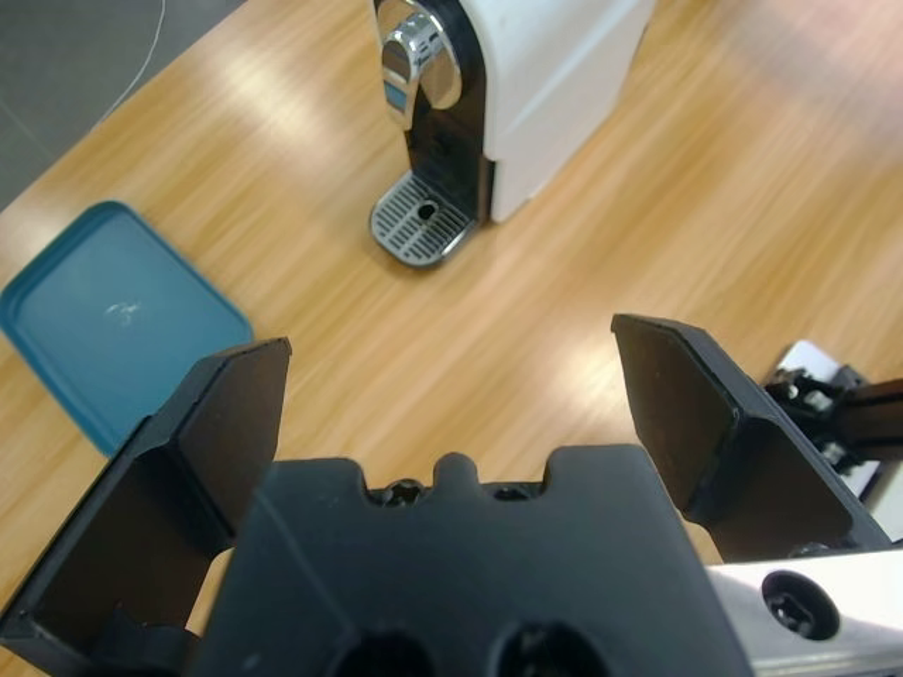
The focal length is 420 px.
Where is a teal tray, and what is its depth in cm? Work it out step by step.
Position in the image: (107, 325)
Opposite edges: (40, 381), (185, 261)
Span in pixels = √((185 - 40)² + (381 - 261)²) = 188 px
Physical span ≈ 17.3 cm
Distance = focal length · physical span / span in pixels = 420 · 17.3 / 188 = 38.6 cm
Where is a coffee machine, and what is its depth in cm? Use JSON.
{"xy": [495, 100], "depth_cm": 25.3}
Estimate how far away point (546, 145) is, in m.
0.353
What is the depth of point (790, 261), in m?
0.392
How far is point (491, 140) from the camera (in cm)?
28.2
